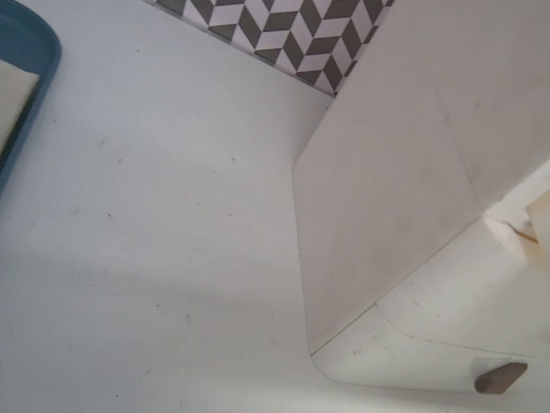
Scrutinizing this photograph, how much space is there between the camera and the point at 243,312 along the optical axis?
0.849 ft

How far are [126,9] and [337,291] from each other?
29.5 cm

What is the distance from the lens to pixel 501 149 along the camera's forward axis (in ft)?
0.510

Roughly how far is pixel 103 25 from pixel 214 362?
0.889 ft

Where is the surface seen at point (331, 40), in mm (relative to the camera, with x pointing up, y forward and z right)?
(165, 453, 65)

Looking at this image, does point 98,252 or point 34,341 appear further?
point 98,252

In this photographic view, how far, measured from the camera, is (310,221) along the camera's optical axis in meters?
0.297

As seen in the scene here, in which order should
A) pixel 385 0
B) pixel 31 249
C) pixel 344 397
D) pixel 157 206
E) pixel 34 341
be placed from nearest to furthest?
pixel 34 341, pixel 31 249, pixel 344 397, pixel 157 206, pixel 385 0

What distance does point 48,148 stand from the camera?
268mm

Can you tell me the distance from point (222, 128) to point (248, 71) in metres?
0.088

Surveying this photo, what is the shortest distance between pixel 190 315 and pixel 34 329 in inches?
3.10

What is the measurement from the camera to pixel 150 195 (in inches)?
11.02

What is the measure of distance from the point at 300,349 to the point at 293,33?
321 millimetres

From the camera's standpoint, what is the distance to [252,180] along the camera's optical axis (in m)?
0.331

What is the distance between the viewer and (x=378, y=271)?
20.9 cm

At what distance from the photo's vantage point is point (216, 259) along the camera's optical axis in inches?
10.78

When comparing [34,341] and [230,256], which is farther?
[230,256]

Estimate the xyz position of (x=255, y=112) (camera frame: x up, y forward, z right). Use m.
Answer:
(0.078, 0.382, -0.015)

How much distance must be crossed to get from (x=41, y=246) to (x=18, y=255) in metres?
0.011

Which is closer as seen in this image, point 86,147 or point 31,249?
point 31,249

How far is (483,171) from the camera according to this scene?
0.161 metres

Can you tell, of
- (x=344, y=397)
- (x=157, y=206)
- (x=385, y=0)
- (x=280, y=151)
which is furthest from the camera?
(x=385, y=0)

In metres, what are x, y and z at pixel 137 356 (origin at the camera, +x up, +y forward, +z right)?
(-0.078, 0.217, -0.074)
